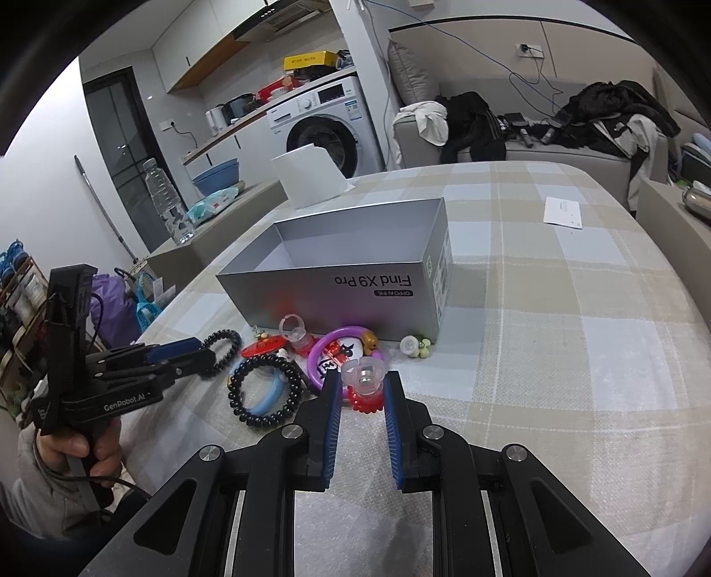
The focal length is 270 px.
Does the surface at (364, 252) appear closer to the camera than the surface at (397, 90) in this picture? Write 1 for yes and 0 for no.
1

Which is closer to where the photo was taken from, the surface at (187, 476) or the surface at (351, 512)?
the surface at (187, 476)

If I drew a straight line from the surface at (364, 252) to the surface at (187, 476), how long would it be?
about 241 mm

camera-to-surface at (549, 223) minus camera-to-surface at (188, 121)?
about -1441 mm

